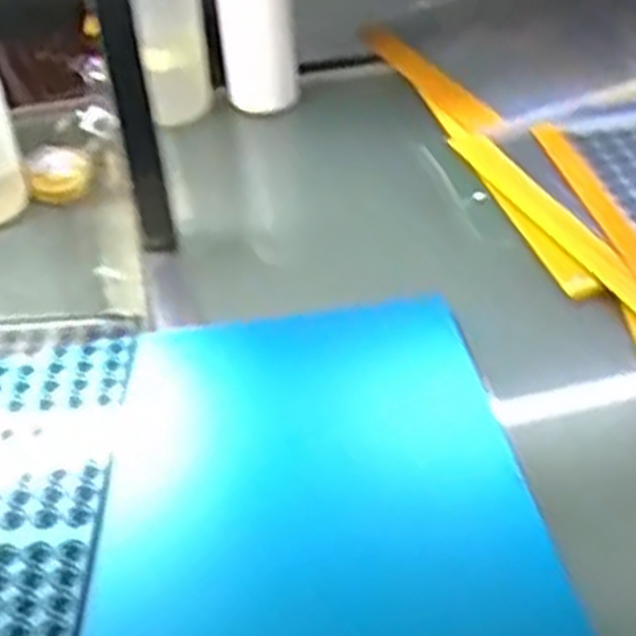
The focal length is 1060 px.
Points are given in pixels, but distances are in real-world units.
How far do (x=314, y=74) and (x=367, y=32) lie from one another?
84 mm

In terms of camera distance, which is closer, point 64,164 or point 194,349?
point 194,349

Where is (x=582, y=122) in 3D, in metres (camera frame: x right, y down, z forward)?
(0.244, -0.180, 0.976)

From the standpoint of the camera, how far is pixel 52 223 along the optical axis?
0.971 meters

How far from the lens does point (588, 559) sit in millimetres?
607

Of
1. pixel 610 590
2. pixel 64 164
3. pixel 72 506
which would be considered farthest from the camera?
pixel 64 164

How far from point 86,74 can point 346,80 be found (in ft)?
0.894

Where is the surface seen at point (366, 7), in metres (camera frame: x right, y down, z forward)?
(0.051, -0.324, 1.123)

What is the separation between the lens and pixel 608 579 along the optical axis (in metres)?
0.598

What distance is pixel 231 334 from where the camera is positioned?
0.788 meters

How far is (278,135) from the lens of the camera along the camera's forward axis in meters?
1.119

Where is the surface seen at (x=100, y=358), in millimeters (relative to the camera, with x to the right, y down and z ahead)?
(-156, 29, 771)

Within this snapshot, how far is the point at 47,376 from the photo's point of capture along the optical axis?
2.505 ft

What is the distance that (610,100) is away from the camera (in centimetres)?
101.7

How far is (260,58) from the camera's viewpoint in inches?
41.52

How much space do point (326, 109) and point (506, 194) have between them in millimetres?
295

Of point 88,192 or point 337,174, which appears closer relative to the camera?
point 88,192

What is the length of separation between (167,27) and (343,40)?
0.236 metres

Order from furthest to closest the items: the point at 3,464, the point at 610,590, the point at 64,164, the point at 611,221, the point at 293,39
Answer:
the point at 293,39 → the point at 64,164 → the point at 611,221 → the point at 3,464 → the point at 610,590

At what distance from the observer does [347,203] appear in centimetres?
116.8

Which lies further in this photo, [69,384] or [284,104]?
[284,104]

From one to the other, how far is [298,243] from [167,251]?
0.288 metres

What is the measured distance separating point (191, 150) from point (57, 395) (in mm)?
398
